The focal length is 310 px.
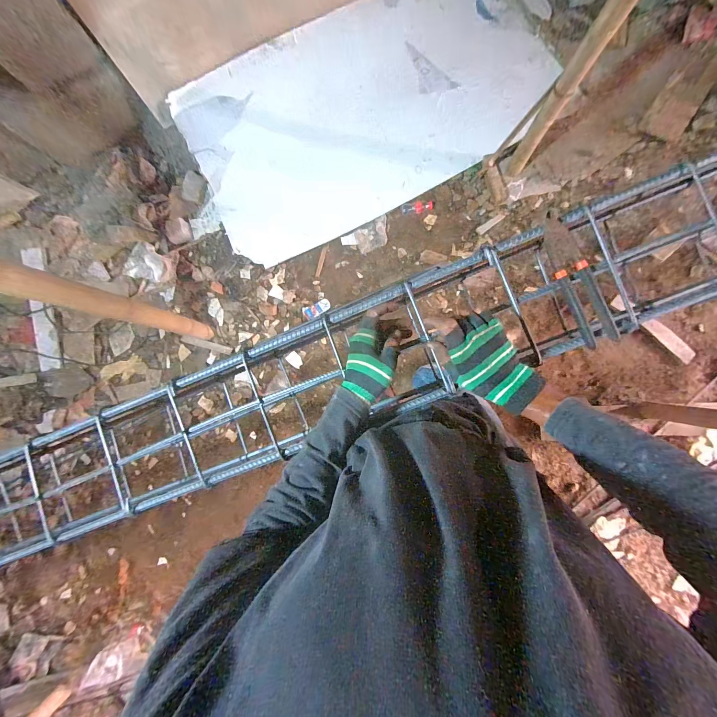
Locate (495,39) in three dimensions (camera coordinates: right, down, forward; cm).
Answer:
(65.2, -152.1, 146.7)

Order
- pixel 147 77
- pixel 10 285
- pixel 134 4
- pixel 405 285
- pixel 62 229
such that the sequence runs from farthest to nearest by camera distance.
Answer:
1. pixel 62 229
2. pixel 147 77
3. pixel 134 4
4. pixel 10 285
5. pixel 405 285

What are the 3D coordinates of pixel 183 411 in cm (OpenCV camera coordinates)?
(-87.6, 26.7, 153.9)

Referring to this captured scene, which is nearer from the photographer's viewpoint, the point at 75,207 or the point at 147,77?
the point at 147,77

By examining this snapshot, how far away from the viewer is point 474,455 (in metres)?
0.362

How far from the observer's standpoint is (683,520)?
0.980 ft

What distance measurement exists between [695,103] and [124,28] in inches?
94.96

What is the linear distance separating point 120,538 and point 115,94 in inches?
87.31

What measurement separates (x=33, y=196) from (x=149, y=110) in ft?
2.654

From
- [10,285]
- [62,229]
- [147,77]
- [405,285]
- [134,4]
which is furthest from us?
[62,229]

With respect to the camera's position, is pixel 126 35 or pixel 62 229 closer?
pixel 126 35

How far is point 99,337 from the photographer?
5.281 ft

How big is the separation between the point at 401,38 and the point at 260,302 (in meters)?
1.444

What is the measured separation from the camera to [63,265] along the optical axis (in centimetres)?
157.4

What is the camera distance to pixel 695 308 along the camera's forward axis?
1.290 metres

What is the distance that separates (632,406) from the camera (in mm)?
1314

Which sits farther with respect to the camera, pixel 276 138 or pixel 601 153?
pixel 276 138

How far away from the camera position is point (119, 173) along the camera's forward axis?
1686 mm

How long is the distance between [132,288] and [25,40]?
1.004 m

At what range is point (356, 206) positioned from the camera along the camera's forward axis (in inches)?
87.80

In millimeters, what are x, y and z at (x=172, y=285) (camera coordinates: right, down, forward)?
(-978, -384, 1616)

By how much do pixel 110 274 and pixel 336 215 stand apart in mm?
1444

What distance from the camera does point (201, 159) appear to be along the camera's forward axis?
149.9cm
